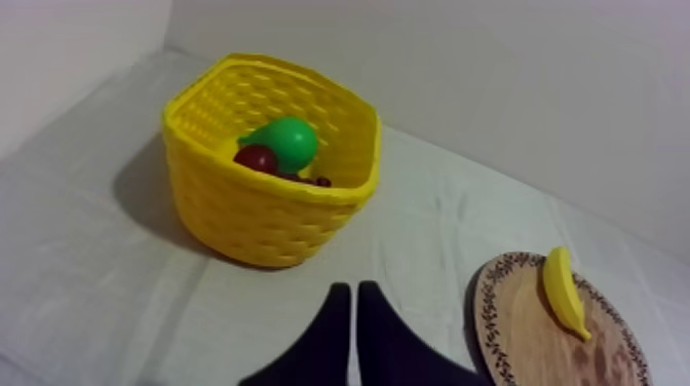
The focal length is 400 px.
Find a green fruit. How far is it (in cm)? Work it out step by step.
Position in the image: (289, 136)
Edges: (263, 126), (311, 159)
Apparent span = sqrt((311 - 263)**2 + (159 - 126)**2) = 58 px
Physical span ~ 6.6 cm
Depth = focal length * physical span / apparent span = 400 * 6.6 / 58 = 45.5 cm
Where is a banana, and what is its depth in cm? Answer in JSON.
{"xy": [559, 285], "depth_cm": 42.1}
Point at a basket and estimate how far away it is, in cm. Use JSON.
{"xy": [264, 218], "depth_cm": 29.2}
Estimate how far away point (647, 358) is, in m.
0.394
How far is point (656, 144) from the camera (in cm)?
61.0
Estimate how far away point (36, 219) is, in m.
0.290
